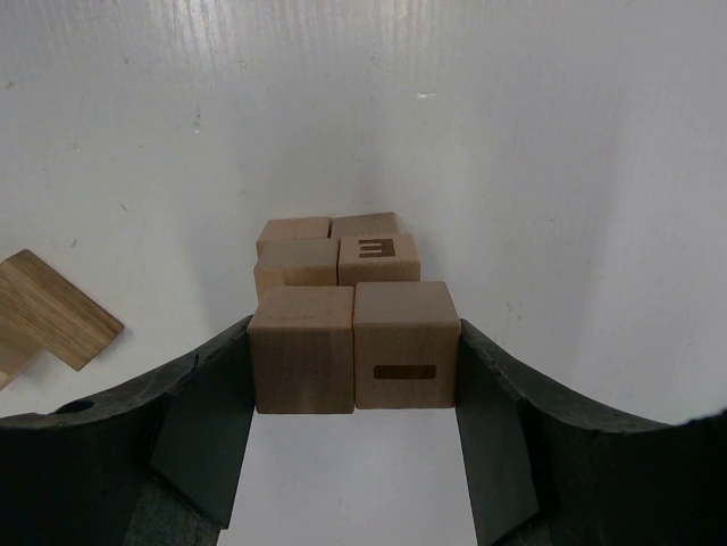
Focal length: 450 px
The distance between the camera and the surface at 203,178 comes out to 0.20 m.
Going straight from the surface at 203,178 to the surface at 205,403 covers 0.13 m.
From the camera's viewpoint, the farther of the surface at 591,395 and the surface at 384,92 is the surface at 591,395.
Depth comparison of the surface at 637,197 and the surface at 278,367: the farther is the surface at 637,197.
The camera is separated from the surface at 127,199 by 0.21 m.
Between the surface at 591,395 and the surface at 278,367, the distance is 0.21 m.
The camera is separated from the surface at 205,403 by 0.10 m.
